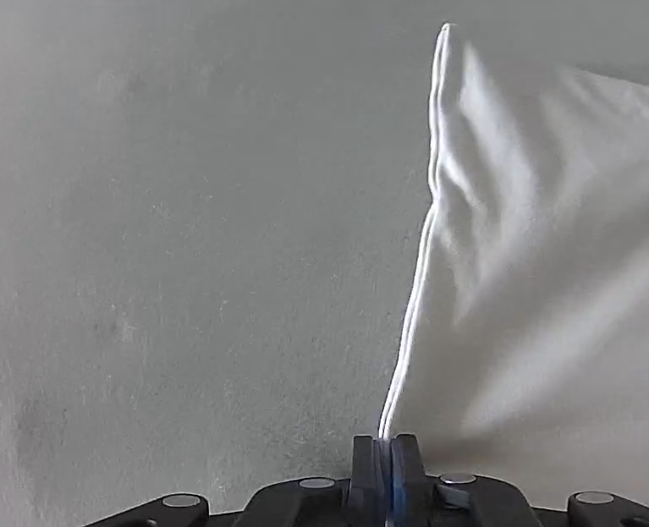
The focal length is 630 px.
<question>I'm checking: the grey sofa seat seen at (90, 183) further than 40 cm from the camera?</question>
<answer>No</answer>
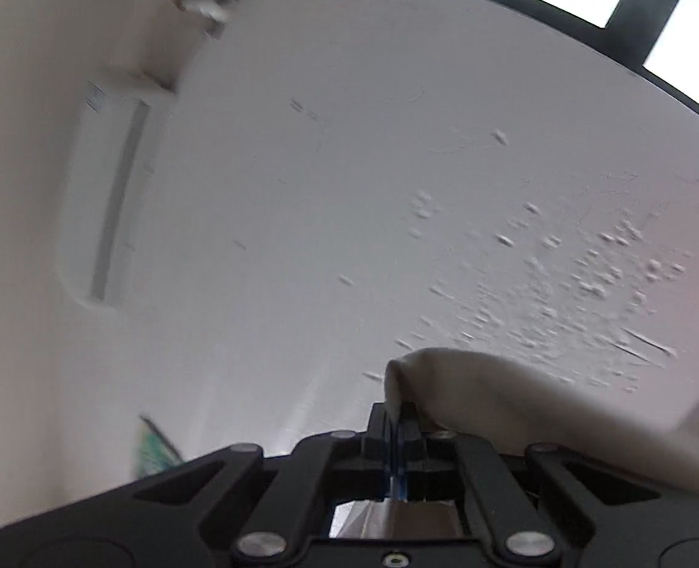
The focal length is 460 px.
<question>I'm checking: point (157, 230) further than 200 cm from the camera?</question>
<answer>No</answer>
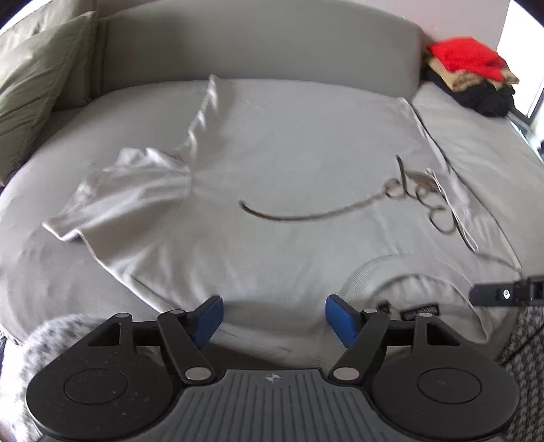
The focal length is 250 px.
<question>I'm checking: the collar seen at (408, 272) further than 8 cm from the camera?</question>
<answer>Yes</answer>
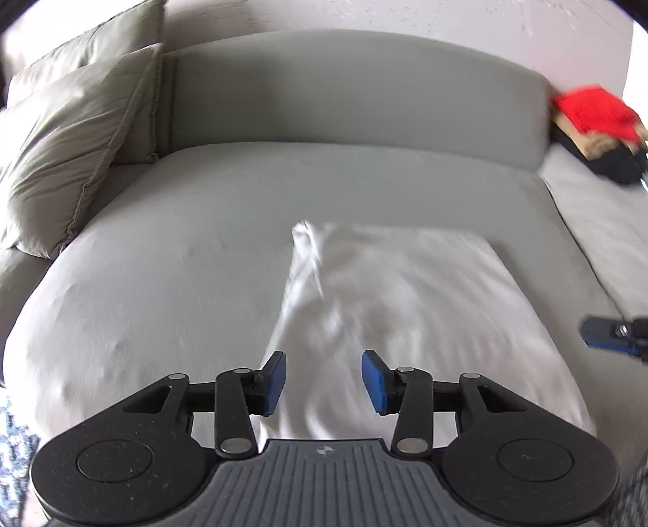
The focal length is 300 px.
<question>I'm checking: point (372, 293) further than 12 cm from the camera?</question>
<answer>Yes</answer>
